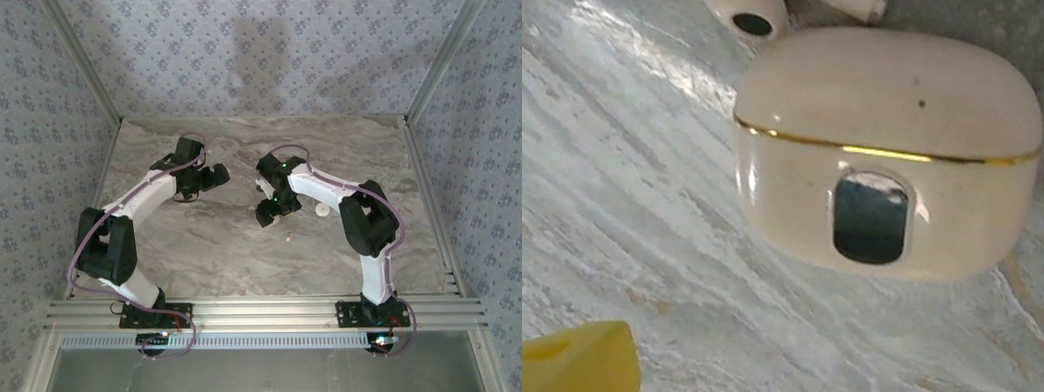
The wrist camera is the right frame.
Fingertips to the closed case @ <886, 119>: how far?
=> around 3.5 centimetres
